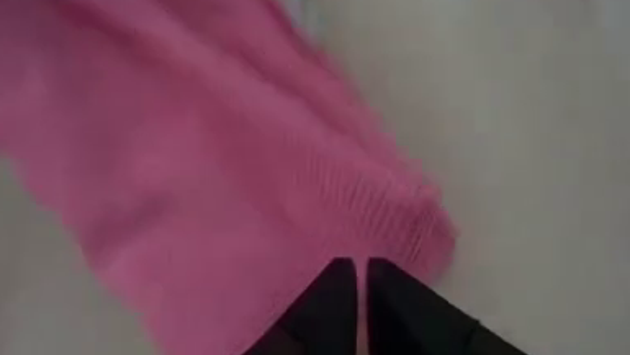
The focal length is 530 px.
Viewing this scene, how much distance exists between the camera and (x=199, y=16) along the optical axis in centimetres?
14.7

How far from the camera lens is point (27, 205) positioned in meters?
0.17

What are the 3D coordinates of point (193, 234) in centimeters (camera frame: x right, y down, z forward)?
(-2.8, 1.4, 12.4)

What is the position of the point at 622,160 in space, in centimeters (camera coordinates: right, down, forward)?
(7.9, -0.4, 13.4)

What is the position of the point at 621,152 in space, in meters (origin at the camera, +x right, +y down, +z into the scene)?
(0.079, -0.006, 0.135)

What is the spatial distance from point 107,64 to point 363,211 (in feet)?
0.26

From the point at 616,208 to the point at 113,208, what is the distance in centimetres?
12.3

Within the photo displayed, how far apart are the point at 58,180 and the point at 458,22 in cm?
12.5

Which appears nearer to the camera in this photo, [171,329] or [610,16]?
[171,329]

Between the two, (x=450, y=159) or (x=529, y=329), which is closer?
(x=529, y=329)

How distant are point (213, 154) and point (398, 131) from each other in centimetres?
5.5

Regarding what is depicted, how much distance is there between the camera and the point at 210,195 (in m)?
0.13

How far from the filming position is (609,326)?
11.7cm

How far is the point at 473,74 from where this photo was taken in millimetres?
157

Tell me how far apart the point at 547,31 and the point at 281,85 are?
83 millimetres

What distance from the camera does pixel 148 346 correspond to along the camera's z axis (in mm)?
139

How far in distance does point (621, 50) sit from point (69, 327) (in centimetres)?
17.4

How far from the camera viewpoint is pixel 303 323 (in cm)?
7.4

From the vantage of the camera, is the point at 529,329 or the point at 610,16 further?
the point at 610,16

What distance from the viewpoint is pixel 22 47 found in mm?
139

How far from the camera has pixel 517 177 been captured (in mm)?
139
